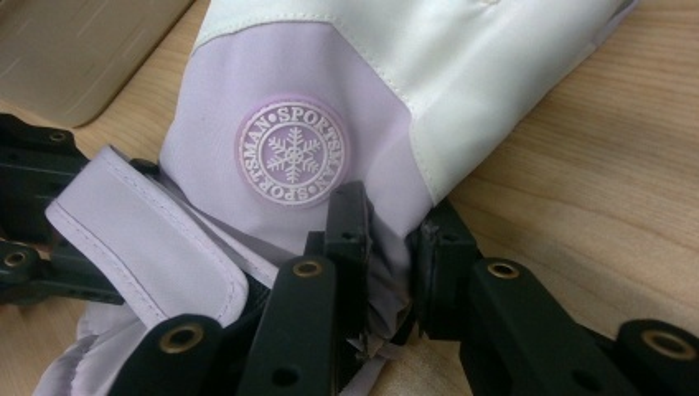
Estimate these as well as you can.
Could you check which is nearer to the camera, pixel (403, 240) or pixel (388, 358)?
pixel (403, 240)
how far away is pixel (378, 246) from pixel (388, 358)
Answer in centimetres. Leave out the unit.
4.3
Can you tell me whether pixel (614, 286) or pixel (70, 17) is closer to the camera?
pixel (614, 286)
How far away from the viewer does pixel (378, 246) sit in centimetres? Leave out the unit.
9.3
What's the range from the camera to pixel (53, 220) in centimetres? Leave out the unit.
10.1
the camera and pixel (302, 240) less than 5 cm apart? Write 1 for yes and 0 for no.
0
